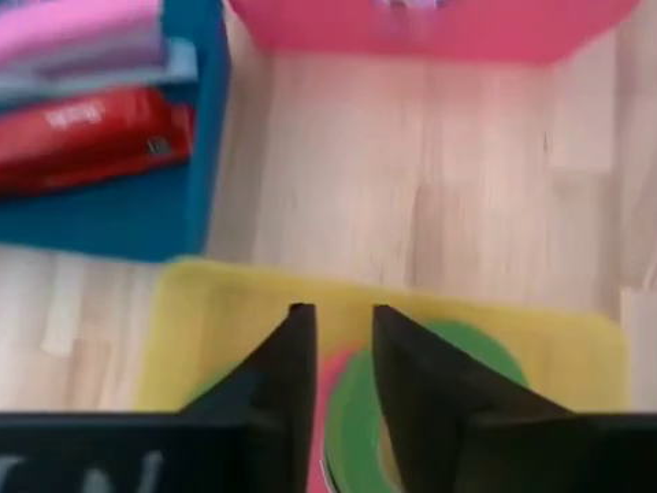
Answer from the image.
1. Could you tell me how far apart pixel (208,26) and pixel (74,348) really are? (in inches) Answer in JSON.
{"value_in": 9.7}
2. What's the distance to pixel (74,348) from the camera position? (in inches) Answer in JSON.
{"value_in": 11.8}
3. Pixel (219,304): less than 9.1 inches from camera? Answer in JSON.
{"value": false}
